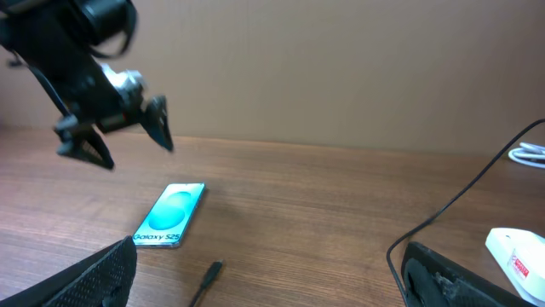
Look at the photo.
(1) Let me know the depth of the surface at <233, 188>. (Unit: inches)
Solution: 18.8in.
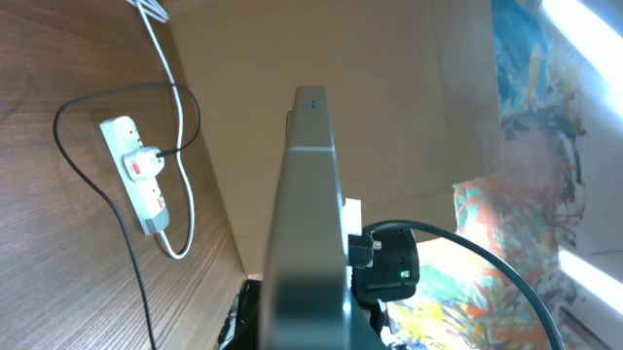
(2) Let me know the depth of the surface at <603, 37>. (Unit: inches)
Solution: 59.2in.
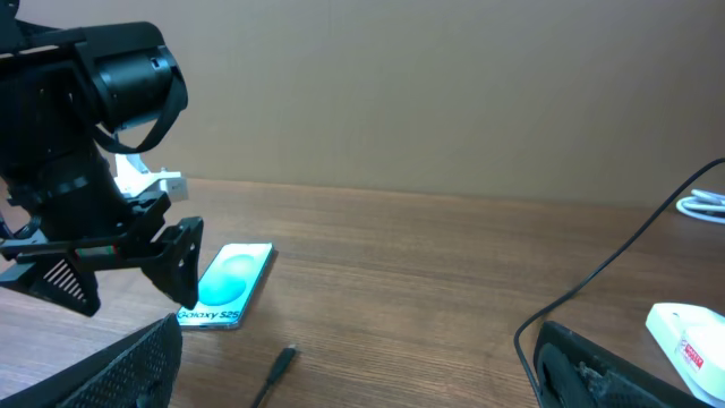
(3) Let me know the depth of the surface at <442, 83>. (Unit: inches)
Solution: 21.4in.
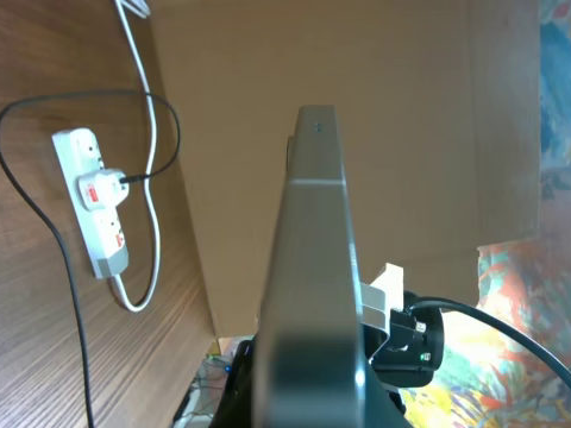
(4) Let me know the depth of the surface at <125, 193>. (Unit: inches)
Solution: 21.4in.
